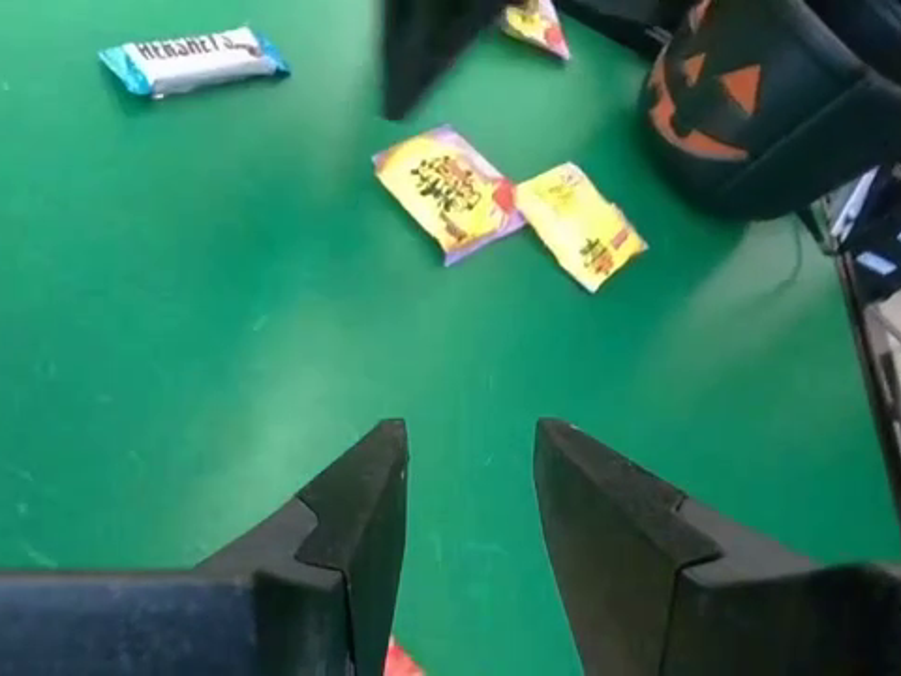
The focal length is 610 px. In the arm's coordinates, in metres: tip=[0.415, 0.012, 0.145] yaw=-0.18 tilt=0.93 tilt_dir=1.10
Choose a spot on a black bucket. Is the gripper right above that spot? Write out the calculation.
Black bucket: at (800, 87)
Spot straight below the gripper: (307, 580)
Gap right in the picture ≈ 0.231 m
Gap up in the picture ≈ 0.255 m
Picture right, in the arm's axes = (cos(yaw), sin(yaw)) = (cos(-0.18), sin(-0.18)) = (0.984, -0.179)
Picture up, in the arm's axes = (-sin(yaw), cos(yaw)) = (0.179, 0.984)
Move = gap right · picture right + gap up · picture up = 0.231 · (0.984, -0.179) + 0.255 · (0.179, 0.984) = (0.273, 0.210) m
Target = tip + move = (0.415, 0.012) + (0.273, 0.210) = (0.688, 0.222) m
Distance to move = √(0.273² + 0.210²) = 0.344 m
Lined up (within 0.02 m)? 0.344 ≥ 0.02, so no
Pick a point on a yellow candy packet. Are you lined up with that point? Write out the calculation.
Yellow candy packet: at (588, 233)
Spot straight below the gripper: (307, 580)
Gap right in the picture ≈ 0.151 m
Gap up in the picture ≈ 0.207 m
Picture right, in the arm's axes = (cos(yaw), sin(yaw)) = (cos(-0.18), sin(-0.18)) = (0.984, -0.179)
Picture up, in the arm's axes = (-sin(yaw), cos(yaw)) = (0.179, 0.984)
Move = gap right · picture right + gap up · picture up = 0.151 · (0.984, -0.179) + 0.207 · (0.179, 0.984) = (0.186, 0.177) m
Target = tip + move = (0.415, 0.012) + (0.186, 0.177) = (0.601, 0.189) m
Distance to move = √(0.186² + 0.177²) = 0.257 m
Lined up (within 0.02 m)? 0.257 ≥ 0.02, so no
